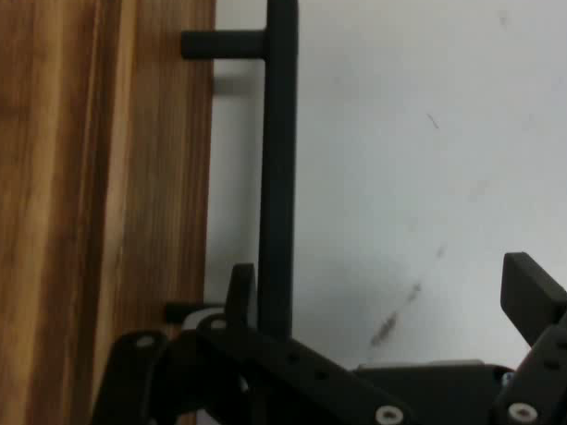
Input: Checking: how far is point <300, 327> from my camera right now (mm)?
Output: Depth: 289 mm.
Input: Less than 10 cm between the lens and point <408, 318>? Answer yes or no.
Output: No
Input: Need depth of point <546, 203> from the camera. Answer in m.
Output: Roughly 0.282 m.
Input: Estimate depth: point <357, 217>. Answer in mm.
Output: I'd say 294 mm.
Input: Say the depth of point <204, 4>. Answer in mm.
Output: The camera is 298 mm from point <204, 4>.
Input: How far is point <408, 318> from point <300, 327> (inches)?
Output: 2.2 in
